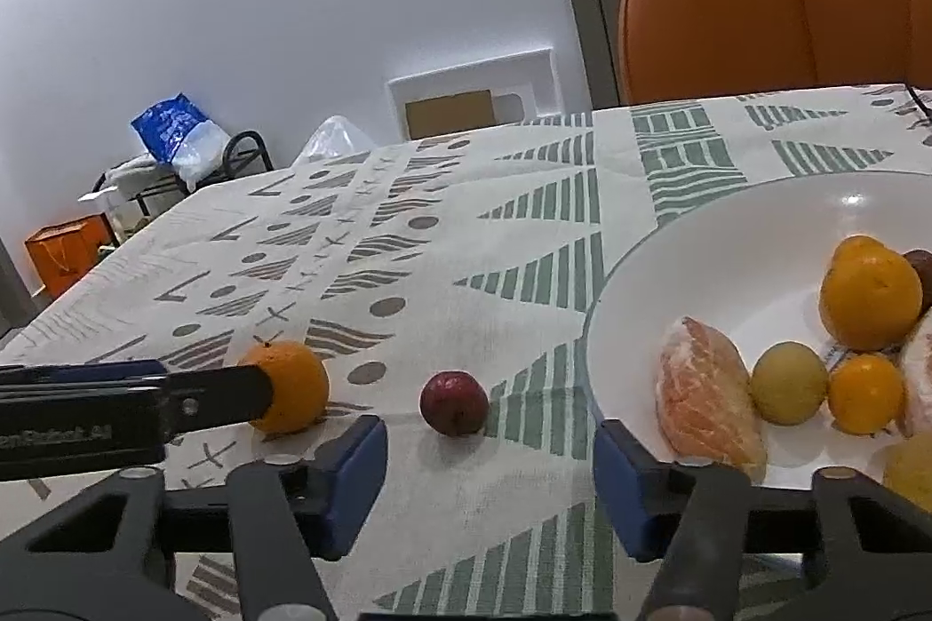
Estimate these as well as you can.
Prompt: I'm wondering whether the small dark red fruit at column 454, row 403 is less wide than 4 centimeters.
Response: Yes

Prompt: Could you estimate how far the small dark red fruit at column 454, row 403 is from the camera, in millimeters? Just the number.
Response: 235

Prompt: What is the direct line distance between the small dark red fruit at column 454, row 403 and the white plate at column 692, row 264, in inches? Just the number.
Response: 4.2

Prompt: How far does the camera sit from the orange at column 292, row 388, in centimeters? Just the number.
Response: 25.2

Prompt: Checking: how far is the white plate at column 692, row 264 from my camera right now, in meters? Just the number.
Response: 0.252

